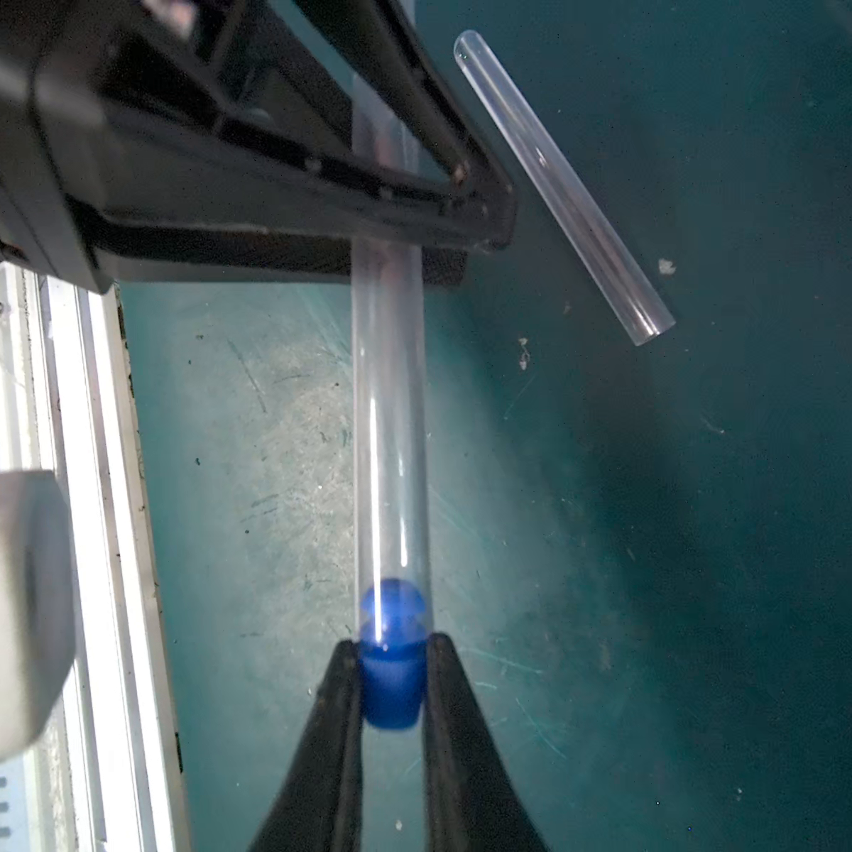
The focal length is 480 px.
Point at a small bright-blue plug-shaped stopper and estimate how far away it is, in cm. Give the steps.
Location: (388, 686)
Endpoints: (359, 653), (425, 656)
Apparent size = sqrt((425 - 359)^2 + (656 - 653)^2) = 66 px
Real size ≈ 1.2 cm
Distance from the camera = focal length * real size / apparent size = 480 * 1.2 / 66 = 8.7 cm
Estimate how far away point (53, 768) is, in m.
0.24
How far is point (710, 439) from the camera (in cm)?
17.4
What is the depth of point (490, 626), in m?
0.19
